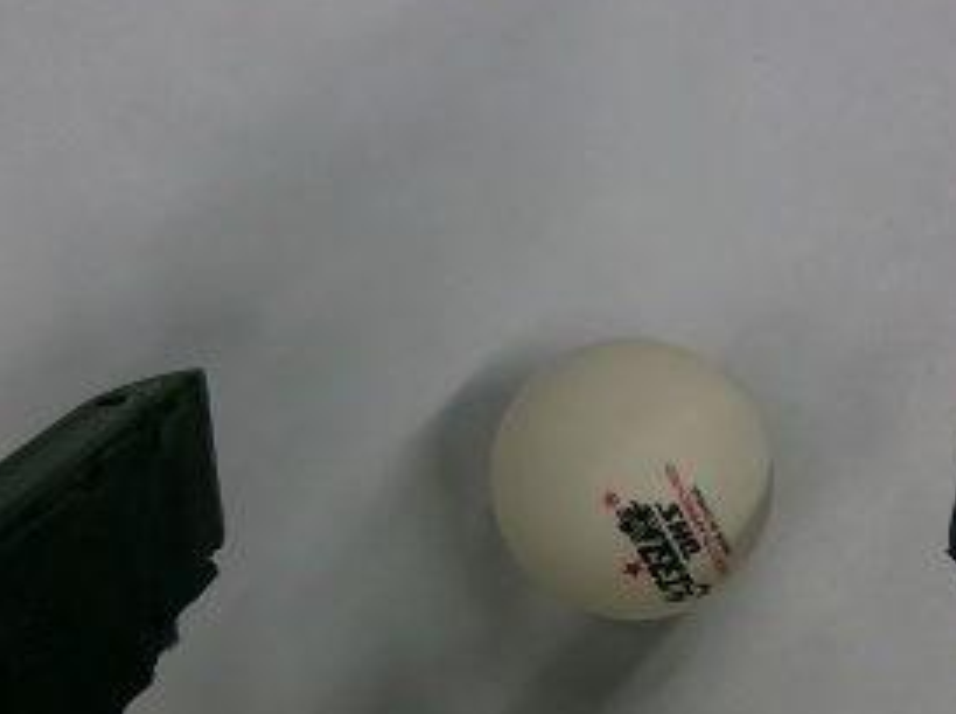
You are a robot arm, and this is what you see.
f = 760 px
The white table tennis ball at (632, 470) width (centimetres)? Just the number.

3.5

